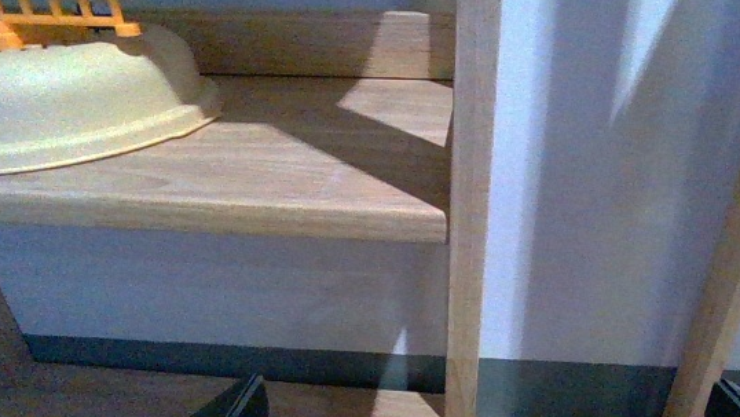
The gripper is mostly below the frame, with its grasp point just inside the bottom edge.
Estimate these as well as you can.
[request] Check which is nearer my gripper tips — the orange plastic railing @ <58, 3> or the cream rounded shell @ <79, 98>.
[reply] I'd say the cream rounded shell.
[request] How far away from the fingertips is the shelf board @ <300, 172>?
[reply] About 22.7cm from the shelf board @ <300, 172>.
